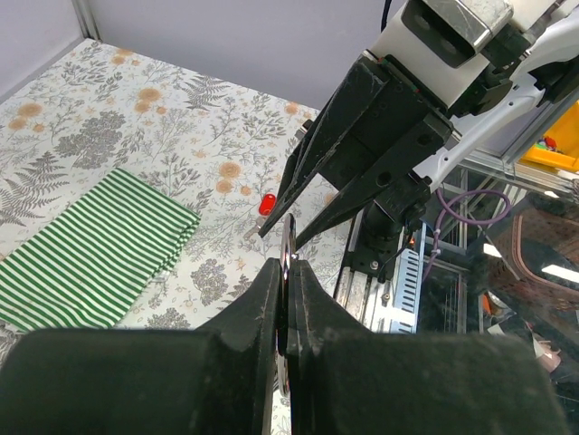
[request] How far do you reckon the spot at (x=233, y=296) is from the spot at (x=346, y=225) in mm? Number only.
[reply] 234
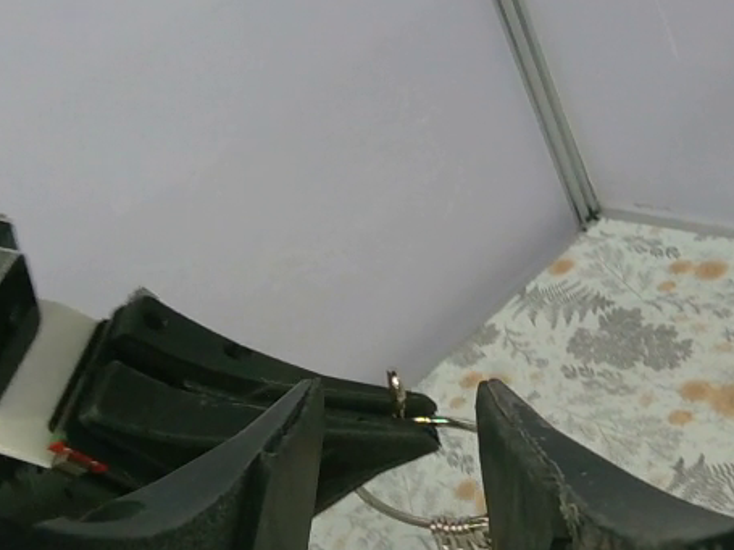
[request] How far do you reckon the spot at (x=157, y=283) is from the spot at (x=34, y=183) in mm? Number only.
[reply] 164
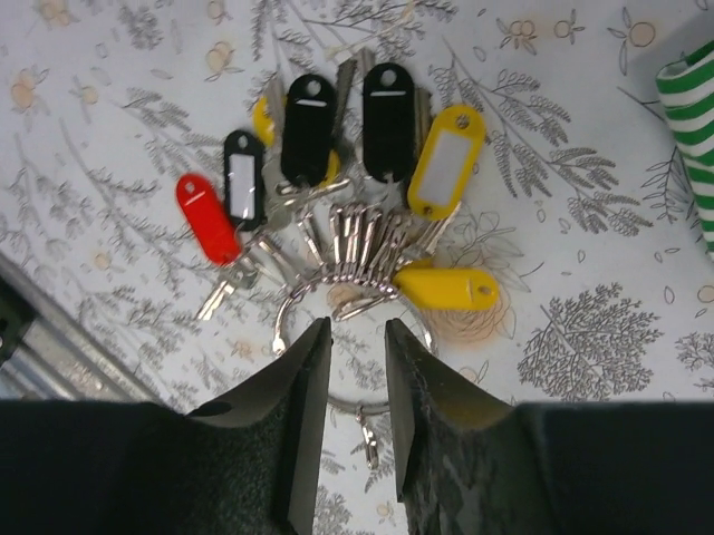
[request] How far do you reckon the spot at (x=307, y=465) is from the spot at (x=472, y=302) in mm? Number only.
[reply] 124
